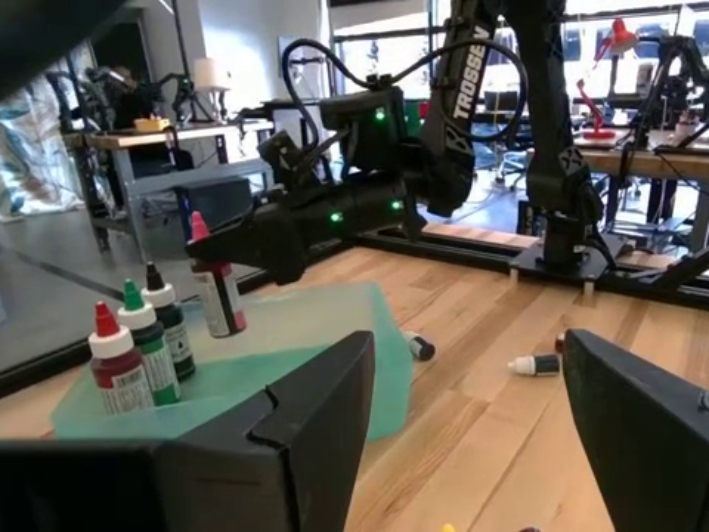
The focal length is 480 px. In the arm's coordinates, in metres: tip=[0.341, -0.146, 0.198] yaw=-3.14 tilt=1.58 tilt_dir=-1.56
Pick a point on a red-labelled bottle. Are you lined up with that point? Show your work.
Red-labelled bottle: pixel (118, 370)
Spot straight below the gripper: below the image
Error right in the image ≈ -0.241 m
Error up in the image ≈ 0.214 m
Image right, in the arm's axes = (cos(yaw), sin(yaw)) = (cos(-3.14), sin(-3.14)) = (-1.000, -0.002)
Image up, in the arm's axes = (-sin(yaw), cos(yaw)) = (0.002, -1.000)
Move = error right × image right + error up × image up = -0.241 × (-1.000, -0.002) + 0.214 × (0.002, -1.000) = (0.241, -0.214) m
Goal = tip + move = (0.341, -0.146) + (0.241, -0.214) = (0.582, -0.360) m
Length of the move = √(0.241² + (-0.214)²) = 0.322 m
Lined up (within 0.02 m)? 0.322 ≥ 0.02, so no
